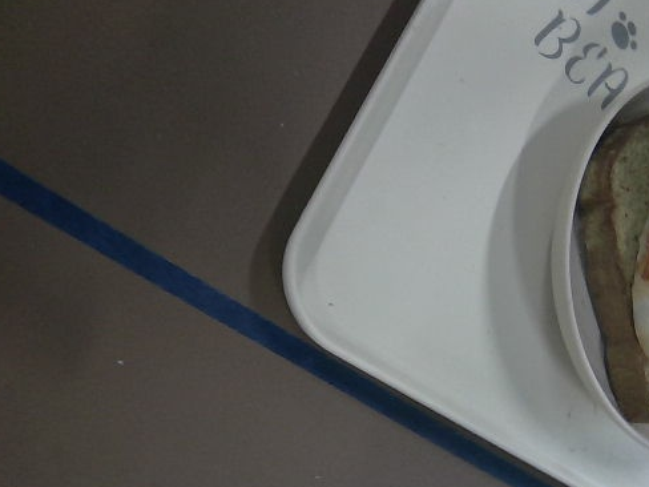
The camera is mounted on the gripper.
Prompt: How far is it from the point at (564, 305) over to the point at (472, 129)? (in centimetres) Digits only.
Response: 9.3

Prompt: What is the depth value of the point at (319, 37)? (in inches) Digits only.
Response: 10.0

